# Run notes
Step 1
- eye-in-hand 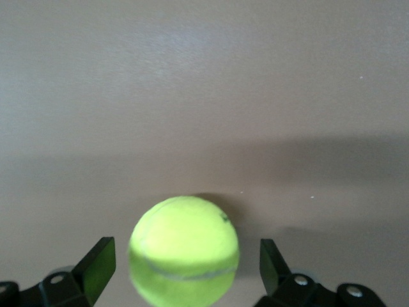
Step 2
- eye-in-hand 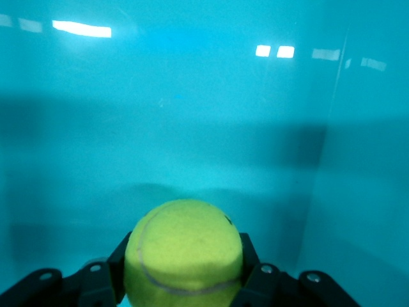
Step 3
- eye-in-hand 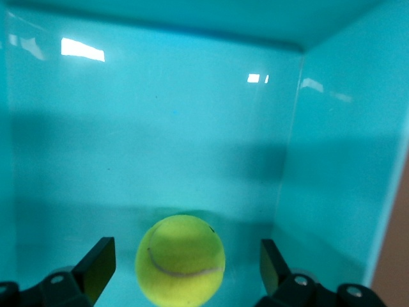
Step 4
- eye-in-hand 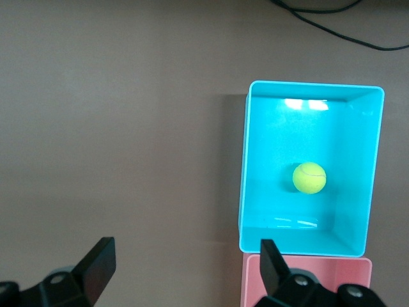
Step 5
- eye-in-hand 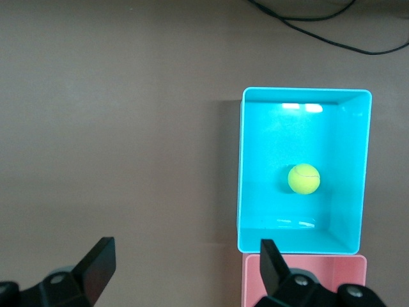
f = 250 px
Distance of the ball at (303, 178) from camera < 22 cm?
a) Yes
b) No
b

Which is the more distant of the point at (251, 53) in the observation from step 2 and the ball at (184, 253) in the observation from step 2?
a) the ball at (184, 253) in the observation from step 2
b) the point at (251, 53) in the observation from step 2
b

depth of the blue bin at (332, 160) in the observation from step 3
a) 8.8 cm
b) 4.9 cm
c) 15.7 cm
c

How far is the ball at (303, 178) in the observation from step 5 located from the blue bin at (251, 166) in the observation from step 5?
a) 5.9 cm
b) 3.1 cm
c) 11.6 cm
c

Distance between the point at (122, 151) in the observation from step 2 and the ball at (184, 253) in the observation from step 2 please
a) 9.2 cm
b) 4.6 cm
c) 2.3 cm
a

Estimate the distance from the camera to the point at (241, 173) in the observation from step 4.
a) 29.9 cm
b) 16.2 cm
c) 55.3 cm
c

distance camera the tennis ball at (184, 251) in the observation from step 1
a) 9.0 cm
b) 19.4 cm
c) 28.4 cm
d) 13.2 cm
d

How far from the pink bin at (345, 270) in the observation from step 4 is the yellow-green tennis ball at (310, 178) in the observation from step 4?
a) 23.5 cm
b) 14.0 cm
a

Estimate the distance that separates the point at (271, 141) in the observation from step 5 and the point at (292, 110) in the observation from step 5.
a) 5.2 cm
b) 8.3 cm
b

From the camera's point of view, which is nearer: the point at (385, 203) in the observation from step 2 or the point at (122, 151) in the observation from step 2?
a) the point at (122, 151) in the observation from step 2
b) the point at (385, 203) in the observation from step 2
b

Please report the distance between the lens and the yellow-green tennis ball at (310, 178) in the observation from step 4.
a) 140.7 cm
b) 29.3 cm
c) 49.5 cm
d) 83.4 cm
c

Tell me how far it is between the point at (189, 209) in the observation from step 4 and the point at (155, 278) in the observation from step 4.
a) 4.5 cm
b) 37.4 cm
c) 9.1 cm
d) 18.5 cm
d

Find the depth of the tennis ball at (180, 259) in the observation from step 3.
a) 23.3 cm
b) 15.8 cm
b

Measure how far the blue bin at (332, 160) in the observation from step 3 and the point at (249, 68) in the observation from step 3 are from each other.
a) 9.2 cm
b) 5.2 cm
a

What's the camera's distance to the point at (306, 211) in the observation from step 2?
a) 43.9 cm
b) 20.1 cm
b

